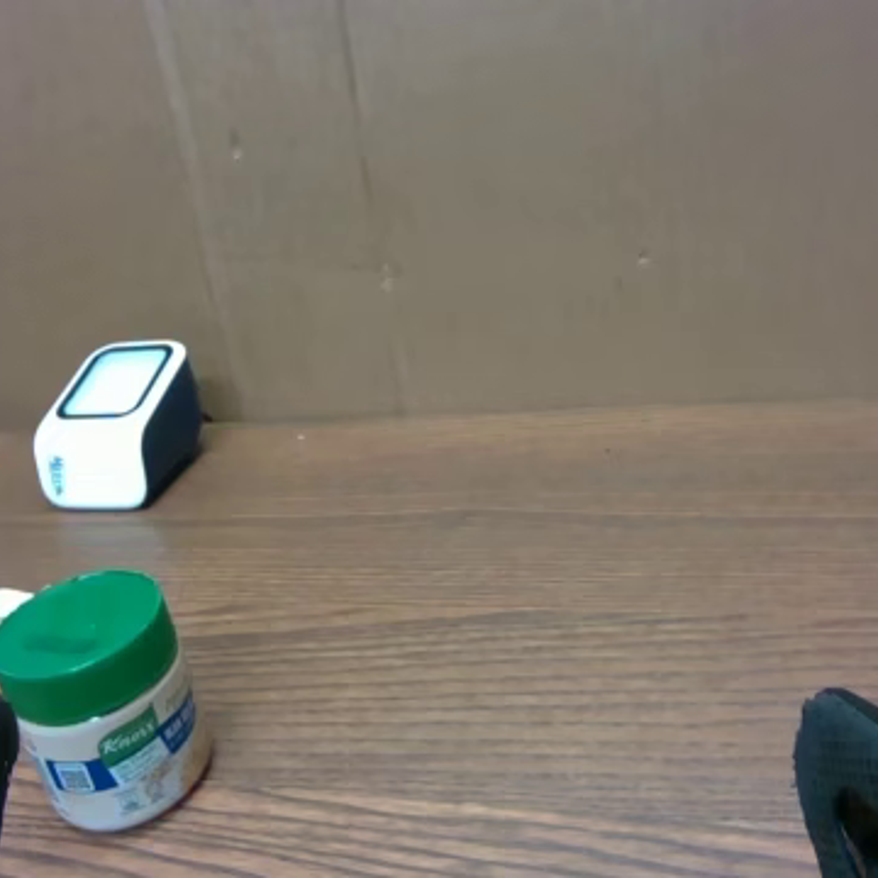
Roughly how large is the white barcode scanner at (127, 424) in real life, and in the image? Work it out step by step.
True span ≈ 11.5 cm
Edges: (40, 424), (198, 424)
Span in the image = 198 - 40 = 158 px
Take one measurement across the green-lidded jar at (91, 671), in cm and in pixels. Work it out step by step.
True span ≈ 10.0 cm
Edges: (60, 583), (145, 819)
Span in the image = √((145 - 60)² + (819 - 583)²) = 251 px
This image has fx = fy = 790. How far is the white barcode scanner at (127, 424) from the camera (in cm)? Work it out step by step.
Depth = focal length · true span / span in the image = 790 · 11.5 / 158 = 57.5 cm
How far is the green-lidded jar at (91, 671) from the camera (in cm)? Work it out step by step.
Depth = focal length · true span / span in the image = 790 · 10.0 / 251 = 31.5 cm
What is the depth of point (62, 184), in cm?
64.9
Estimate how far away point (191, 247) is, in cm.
64.8
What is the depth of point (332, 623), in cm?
42.1
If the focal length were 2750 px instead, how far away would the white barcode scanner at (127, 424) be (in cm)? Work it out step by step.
Depth = focal length · true span / span in the image = 2750 · 11.5 / 158 = 200.2 cm
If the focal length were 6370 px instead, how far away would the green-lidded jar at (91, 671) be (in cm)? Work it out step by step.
Depth = focal length · true span / span in the image = 6370 · 10.0 / 251 = 253.8 cm
